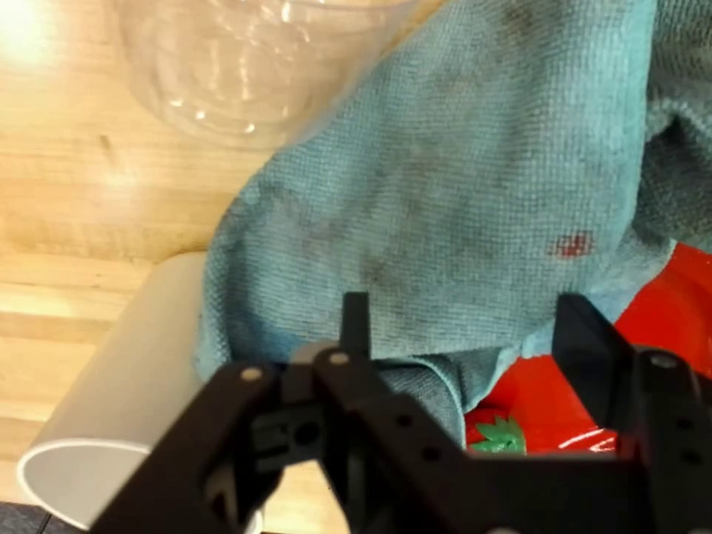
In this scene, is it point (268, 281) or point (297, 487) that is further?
point (297, 487)

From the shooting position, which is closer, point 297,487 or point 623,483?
point 623,483

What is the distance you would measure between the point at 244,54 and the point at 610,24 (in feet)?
0.43

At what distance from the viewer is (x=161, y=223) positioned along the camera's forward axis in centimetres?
28.7

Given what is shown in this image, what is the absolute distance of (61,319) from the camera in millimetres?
352

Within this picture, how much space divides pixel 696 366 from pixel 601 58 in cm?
21.8

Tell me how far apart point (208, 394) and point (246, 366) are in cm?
1.1

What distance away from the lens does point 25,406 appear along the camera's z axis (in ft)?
1.43

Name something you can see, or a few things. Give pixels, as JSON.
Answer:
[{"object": "clear plastic container", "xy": [248, 75]}]

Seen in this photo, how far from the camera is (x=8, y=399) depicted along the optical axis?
0.43m

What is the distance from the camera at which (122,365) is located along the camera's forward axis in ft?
0.73

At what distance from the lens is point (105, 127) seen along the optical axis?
25.0 cm

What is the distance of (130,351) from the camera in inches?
9.08

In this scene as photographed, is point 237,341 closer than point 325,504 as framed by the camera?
Yes

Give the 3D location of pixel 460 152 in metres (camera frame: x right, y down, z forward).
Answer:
(0.033, -0.036, 0.169)

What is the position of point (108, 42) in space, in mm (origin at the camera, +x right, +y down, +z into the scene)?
(-99, -90, 222)

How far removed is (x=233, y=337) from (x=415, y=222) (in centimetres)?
7.8

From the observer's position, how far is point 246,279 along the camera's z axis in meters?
0.20
